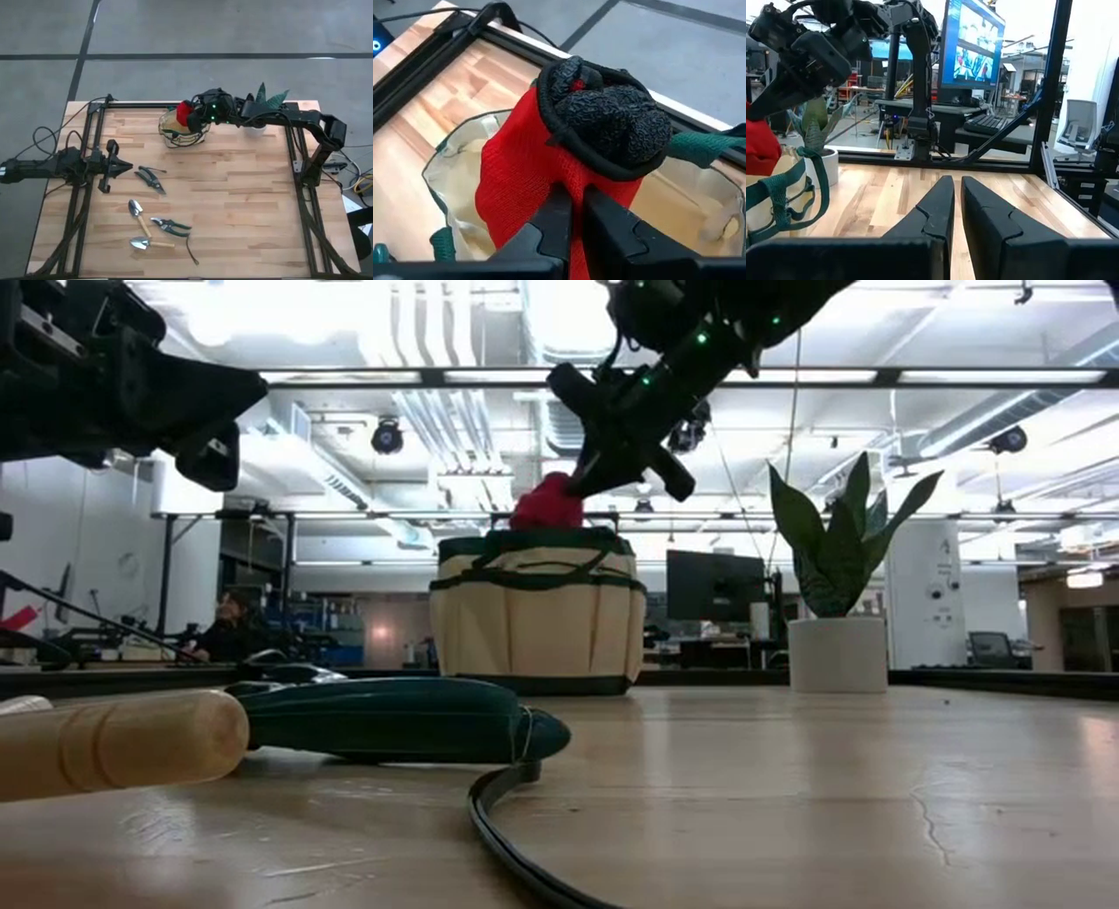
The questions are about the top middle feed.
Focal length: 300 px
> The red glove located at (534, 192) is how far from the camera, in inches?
About 4.4 in.
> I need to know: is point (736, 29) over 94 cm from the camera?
Yep.
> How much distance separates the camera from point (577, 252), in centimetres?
Depth: 9.9 cm.
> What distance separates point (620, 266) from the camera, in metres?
0.063 m, roughly.
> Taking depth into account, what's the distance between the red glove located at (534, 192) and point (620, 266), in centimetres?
About 5.4 cm apart.
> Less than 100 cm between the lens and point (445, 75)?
Yep.
